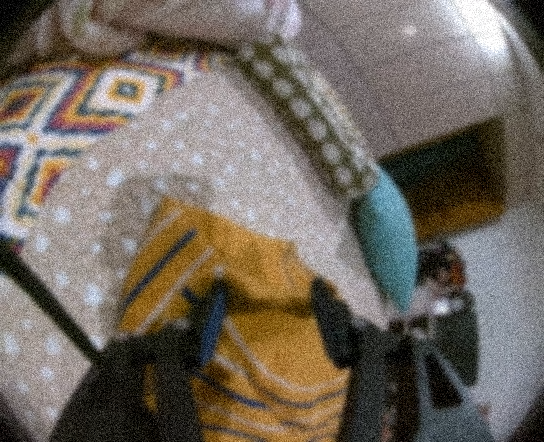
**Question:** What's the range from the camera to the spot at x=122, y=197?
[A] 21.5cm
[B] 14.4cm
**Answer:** B

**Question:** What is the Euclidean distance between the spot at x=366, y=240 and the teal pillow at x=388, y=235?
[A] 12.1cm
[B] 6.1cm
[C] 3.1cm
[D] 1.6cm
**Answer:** B

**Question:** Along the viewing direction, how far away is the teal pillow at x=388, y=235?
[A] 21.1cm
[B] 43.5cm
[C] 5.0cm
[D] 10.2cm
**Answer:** B

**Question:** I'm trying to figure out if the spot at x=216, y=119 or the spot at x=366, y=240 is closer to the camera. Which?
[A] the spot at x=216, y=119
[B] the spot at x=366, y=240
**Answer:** A

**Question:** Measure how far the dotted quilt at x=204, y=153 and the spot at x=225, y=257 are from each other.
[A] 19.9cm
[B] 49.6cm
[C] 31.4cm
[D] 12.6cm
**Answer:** D

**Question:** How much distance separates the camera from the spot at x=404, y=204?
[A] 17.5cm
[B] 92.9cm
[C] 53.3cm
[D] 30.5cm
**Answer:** C

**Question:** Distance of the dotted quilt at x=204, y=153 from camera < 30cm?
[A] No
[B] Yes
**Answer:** B

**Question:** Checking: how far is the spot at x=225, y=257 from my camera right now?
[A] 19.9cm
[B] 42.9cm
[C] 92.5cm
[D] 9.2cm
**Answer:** A

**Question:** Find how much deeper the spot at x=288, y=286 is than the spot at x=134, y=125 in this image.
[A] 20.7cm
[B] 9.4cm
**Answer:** B

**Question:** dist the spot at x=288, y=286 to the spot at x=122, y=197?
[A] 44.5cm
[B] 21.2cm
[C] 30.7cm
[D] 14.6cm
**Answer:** B

